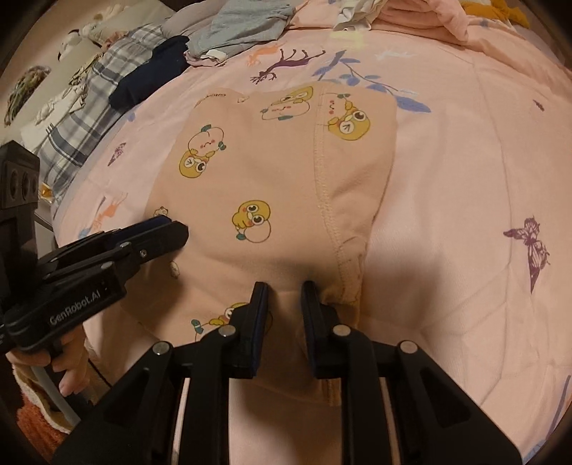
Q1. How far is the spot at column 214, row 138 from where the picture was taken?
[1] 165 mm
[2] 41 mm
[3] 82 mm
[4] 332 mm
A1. 1

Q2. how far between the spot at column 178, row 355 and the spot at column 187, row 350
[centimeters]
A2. 0.4 cm

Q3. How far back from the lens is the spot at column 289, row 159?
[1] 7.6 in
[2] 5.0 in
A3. 2

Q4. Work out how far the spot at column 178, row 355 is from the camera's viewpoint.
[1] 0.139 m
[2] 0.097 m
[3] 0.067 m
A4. 3

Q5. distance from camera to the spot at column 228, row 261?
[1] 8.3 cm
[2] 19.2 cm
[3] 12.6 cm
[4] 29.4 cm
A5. 3

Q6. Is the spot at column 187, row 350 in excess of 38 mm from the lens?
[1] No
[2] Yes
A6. 2

